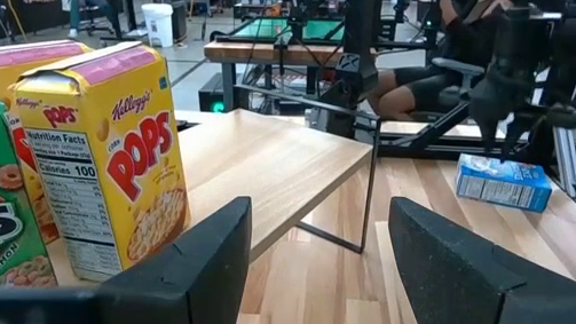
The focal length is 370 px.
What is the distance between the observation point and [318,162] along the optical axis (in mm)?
366

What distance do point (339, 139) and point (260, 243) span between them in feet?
0.619

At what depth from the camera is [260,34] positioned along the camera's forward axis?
1879 mm

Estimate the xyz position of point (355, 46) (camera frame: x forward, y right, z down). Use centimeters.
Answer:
(62.5, 11.5, -19.7)

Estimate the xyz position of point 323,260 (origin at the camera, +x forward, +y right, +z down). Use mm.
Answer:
(458, 44, 120)

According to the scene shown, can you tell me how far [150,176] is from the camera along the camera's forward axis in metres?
0.220

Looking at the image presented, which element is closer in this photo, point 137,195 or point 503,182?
point 137,195

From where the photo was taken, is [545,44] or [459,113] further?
[459,113]

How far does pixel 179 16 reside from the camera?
5.400 meters

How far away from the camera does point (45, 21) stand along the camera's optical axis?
4.686 meters

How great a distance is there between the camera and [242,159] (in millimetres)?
368

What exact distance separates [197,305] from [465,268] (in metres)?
0.049

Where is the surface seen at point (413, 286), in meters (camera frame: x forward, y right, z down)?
(0.091, 0.031, 0.030)

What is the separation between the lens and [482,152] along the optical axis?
681 mm

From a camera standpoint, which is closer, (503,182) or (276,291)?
(276,291)

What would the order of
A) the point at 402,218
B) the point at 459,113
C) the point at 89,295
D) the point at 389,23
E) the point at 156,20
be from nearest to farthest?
1. the point at 89,295
2. the point at 402,218
3. the point at 459,113
4. the point at 389,23
5. the point at 156,20

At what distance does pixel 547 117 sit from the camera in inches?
18.81

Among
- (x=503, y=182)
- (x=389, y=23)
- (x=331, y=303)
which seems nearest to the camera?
(x=331, y=303)

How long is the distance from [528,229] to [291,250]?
1.088 feet

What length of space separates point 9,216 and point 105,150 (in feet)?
0.159

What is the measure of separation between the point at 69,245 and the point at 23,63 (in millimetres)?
108

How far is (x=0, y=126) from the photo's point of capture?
15.3cm

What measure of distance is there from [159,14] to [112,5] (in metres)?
0.612
